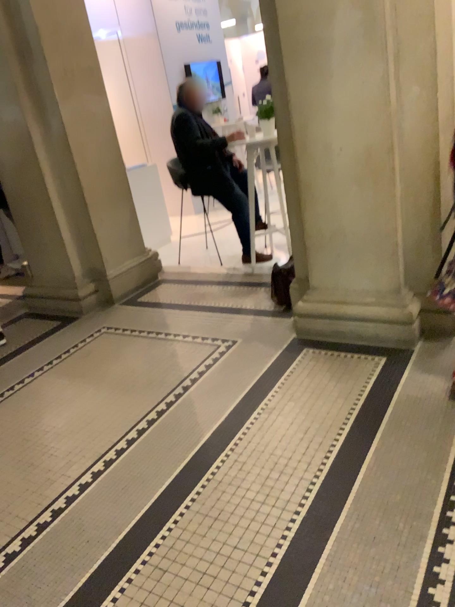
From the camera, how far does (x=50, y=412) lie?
9.41 feet

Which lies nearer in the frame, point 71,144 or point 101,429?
point 101,429

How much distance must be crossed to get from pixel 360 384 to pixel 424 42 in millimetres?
1740

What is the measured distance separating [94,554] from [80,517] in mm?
227

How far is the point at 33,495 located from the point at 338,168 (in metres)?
2.20

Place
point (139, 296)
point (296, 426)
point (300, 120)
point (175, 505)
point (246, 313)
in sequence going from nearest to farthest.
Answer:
point (175, 505)
point (296, 426)
point (300, 120)
point (246, 313)
point (139, 296)

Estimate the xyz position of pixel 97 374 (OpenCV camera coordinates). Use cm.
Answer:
(-83, 46, 319)

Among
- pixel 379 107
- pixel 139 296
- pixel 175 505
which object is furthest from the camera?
pixel 139 296

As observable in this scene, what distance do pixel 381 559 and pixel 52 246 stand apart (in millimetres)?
3479

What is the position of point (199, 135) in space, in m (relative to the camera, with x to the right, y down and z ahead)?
(-0.25, -1.42, 4.32)

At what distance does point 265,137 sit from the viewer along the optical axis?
4.03m

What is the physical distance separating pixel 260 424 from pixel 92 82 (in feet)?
10.0

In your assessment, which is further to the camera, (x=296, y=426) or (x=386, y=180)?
(x=386, y=180)

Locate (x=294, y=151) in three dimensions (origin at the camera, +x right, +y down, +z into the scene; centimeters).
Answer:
(36, -83, 282)

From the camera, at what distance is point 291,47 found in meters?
2.67

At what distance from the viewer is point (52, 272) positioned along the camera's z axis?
4301mm

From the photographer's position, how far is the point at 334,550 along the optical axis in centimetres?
171

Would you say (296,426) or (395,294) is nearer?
(296,426)

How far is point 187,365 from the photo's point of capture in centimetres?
309

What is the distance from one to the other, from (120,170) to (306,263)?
209cm

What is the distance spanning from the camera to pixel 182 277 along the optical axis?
4.62m

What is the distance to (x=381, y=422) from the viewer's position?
89.6 inches

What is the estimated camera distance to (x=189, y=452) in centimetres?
232
